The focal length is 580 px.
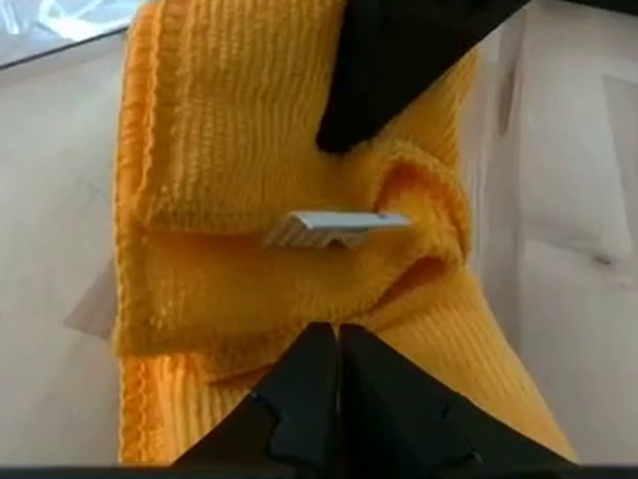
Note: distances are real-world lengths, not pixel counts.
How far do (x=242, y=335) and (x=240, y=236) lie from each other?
1.8 centimetres

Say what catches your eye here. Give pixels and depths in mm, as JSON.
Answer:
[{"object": "white label", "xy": [333, 229], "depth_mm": 110}]

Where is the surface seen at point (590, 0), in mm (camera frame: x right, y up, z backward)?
(138, 122, -303)

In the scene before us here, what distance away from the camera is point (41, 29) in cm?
21.8

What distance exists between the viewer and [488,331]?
11.8 cm

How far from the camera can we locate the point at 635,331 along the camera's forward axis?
0.15 m

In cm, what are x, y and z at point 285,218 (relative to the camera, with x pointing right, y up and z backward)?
(-0.7, 0.4, -10.9)

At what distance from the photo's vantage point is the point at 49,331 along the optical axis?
122 millimetres

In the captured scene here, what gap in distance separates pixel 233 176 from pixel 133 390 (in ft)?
0.15

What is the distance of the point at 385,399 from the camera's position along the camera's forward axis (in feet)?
0.25

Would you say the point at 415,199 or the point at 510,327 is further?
the point at 510,327

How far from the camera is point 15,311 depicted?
0.12m

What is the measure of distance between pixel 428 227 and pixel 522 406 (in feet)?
0.12

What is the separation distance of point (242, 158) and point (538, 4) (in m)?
0.25

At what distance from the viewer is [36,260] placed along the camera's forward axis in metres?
0.14

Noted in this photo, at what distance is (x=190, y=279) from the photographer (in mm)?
102

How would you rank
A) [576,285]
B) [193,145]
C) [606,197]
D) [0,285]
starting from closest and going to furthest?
[193,145] < [0,285] < [576,285] < [606,197]

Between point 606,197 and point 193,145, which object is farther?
point 606,197
